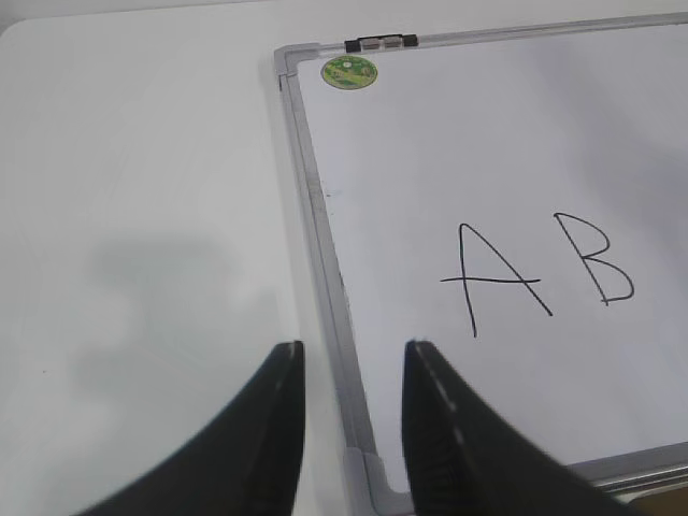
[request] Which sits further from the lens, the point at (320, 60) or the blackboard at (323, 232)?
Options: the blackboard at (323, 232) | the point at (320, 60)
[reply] the point at (320, 60)
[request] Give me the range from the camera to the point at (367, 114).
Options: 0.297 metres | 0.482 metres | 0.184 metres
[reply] 0.482 metres
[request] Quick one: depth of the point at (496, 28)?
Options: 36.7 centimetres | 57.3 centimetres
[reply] 57.3 centimetres
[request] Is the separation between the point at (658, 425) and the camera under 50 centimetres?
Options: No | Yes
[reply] Yes
